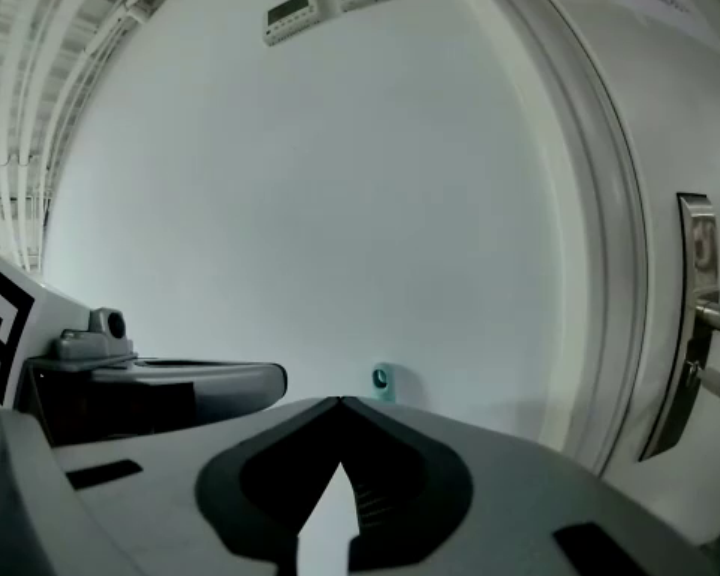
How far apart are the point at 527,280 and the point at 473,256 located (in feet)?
0.182

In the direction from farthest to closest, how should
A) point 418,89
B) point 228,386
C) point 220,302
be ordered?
1. point 220,302
2. point 418,89
3. point 228,386

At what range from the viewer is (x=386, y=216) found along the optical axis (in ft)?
0.687

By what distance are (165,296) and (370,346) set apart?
39.1cm

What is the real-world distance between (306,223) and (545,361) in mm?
285

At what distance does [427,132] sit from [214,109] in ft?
1.057

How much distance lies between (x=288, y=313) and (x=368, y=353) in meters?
0.105

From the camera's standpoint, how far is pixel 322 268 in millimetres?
237

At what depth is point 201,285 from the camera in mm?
300

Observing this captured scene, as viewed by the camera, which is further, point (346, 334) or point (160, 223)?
point (160, 223)

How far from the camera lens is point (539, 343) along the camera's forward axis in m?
0.185

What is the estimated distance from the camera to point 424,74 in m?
0.172

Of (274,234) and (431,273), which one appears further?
(274,234)

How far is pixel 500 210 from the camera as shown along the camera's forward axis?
0.179m

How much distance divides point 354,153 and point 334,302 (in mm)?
158

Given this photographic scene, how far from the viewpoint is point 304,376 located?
26.5 centimetres

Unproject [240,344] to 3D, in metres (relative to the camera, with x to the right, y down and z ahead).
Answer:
(-0.168, 0.082, 0.291)

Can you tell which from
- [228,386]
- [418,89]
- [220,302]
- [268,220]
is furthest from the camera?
[220,302]

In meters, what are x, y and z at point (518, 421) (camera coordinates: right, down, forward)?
(0.172, 0.144, 0.199)

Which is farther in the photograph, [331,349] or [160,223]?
[160,223]

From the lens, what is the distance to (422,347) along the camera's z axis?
0.718 ft

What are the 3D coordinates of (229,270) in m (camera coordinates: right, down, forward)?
(-0.176, -0.023, 0.277)

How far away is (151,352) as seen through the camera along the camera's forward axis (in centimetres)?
39.1
